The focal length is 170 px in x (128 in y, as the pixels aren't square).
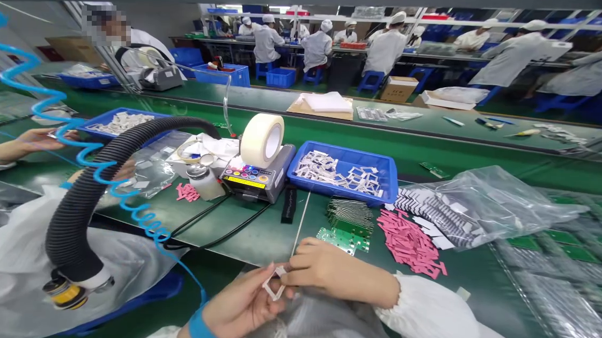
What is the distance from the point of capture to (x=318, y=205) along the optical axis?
43.3 cm

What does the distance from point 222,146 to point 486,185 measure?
0.646 meters

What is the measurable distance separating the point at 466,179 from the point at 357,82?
12.070 feet

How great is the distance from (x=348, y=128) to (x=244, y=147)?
0.568m

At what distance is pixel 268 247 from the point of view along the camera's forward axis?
1.165 feet

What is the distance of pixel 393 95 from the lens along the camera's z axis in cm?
285.9

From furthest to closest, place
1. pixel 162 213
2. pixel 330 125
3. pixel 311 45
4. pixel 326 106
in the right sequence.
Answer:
pixel 311 45 > pixel 326 106 > pixel 330 125 > pixel 162 213

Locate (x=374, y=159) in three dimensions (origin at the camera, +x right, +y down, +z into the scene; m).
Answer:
(0.209, -0.041, 0.517)

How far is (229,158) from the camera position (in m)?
0.383

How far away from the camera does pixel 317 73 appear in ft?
10.250

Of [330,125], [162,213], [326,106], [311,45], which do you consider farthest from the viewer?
[311,45]

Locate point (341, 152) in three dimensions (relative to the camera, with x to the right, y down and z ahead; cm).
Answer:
(11.8, -6.7, 51.4)

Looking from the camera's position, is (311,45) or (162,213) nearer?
(162,213)

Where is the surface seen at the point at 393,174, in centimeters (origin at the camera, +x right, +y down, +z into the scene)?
(22.4, 1.5, 45.2)

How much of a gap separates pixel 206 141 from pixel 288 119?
39.7cm

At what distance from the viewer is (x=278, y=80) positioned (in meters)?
2.835

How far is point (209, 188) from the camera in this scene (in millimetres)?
358

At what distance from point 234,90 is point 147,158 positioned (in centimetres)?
83.4

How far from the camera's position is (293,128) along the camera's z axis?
682 millimetres

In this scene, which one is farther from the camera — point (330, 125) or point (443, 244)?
point (330, 125)

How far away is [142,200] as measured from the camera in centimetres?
38.9

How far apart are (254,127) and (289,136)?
0.451 metres
